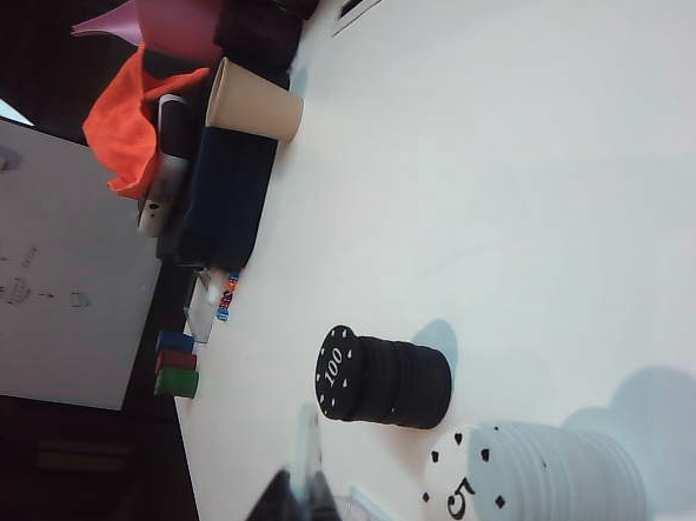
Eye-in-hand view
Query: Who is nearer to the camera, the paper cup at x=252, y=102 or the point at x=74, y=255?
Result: Weighing the paper cup at x=252, y=102 against the point at x=74, y=255 for camera distance, the nearer is the paper cup at x=252, y=102.
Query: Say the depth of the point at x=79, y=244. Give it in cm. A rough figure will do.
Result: The z-distance from the camera to the point at x=79, y=244 is 190 cm.
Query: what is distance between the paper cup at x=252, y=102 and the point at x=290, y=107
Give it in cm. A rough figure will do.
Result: A straight line from the paper cup at x=252, y=102 to the point at x=290, y=107 would be 4 cm long.
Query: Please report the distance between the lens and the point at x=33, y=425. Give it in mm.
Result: The distance between the lens and the point at x=33, y=425 is 2768 mm.
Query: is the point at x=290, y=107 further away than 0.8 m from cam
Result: no
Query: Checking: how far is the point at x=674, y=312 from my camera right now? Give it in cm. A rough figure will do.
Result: The point at x=674, y=312 has a depth from the camera of 16 cm.
